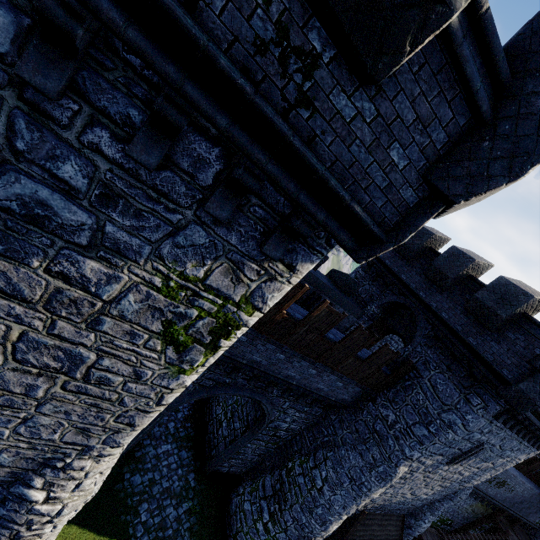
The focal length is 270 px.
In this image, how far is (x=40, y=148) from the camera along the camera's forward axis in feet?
9.38

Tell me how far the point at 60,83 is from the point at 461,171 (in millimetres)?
4339

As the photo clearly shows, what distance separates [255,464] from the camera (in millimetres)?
15711

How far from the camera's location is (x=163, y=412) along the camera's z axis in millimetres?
10906

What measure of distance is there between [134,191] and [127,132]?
2.10 feet

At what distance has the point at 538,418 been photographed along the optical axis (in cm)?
1007

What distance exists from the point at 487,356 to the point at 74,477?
1326cm

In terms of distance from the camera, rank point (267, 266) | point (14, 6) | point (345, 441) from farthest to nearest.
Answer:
point (345, 441) > point (267, 266) > point (14, 6)

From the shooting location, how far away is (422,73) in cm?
277

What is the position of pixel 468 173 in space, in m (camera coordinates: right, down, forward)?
(2.37, -1.15, 3.21)

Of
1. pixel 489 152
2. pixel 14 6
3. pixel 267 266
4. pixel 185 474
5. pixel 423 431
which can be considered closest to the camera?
pixel 14 6

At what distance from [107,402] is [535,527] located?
3794cm

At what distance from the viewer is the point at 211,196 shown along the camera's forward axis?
11.1ft

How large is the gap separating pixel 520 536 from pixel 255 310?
1380 inches

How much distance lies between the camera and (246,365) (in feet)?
33.2

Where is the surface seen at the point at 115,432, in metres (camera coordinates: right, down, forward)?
(-3.36, 3.52, 5.86)

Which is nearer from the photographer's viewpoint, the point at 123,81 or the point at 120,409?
the point at 123,81

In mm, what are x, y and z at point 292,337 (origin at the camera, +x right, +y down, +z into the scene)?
(763, 2317, 9211)

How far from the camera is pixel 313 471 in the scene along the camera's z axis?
41.3 ft

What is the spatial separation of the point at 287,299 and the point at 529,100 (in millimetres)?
6335

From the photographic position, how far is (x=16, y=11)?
90.8 inches

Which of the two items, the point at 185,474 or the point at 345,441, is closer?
the point at 345,441

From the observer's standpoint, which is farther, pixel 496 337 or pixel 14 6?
pixel 496 337
